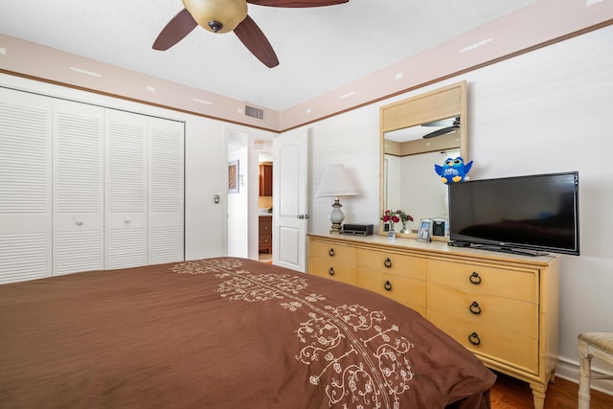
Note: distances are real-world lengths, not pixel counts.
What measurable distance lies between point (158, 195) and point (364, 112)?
2506mm

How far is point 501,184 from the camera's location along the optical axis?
192 cm

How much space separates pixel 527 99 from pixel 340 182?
1.68 meters

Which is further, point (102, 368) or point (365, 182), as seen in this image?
point (365, 182)

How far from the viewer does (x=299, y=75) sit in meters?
3.04

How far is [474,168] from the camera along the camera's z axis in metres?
2.26

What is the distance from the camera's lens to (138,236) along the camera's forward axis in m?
3.04

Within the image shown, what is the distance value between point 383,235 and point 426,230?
48 cm

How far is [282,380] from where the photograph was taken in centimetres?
69

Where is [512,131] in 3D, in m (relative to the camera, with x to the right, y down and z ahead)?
(1.53, -0.54, 2.07)

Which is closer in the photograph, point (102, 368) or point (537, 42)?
point (102, 368)

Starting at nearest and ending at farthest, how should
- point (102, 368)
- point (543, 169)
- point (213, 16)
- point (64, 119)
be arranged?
point (102, 368)
point (213, 16)
point (543, 169)
point (64, 119)

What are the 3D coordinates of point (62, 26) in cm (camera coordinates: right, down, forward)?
(-198, -145, 227)

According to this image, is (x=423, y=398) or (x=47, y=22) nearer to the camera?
(x=423, y=398)

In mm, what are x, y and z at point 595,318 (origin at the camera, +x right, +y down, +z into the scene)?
(1812, 715, 1755)

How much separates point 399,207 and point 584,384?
1.65m

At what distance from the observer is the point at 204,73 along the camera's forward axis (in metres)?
3.02

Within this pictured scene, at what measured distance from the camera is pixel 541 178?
1.73 meters

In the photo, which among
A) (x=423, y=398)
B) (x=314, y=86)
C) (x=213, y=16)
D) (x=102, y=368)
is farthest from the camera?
(x=314, y=86)

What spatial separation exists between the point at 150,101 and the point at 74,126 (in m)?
0.77

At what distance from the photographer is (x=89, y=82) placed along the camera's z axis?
2775 millimetres

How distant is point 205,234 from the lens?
11.5 feet

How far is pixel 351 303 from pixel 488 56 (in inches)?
89.5
